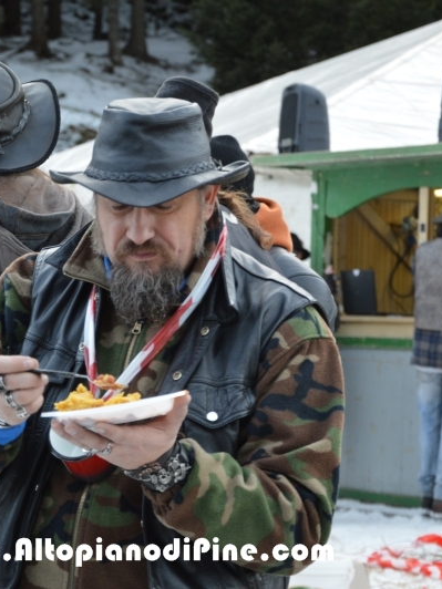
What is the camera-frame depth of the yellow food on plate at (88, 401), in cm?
208.8
